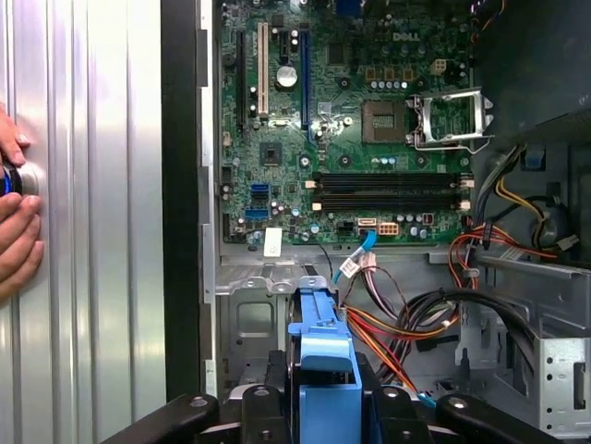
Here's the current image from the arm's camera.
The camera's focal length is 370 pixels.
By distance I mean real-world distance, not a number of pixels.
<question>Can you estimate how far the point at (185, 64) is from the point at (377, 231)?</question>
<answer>approximately 229 mm</answer>
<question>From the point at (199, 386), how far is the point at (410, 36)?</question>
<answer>approximately 356 mm</answer>
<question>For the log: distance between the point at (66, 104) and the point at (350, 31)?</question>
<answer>approximately 292 mm</answer>
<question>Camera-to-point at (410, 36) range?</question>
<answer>approximately 355 mm</answer>
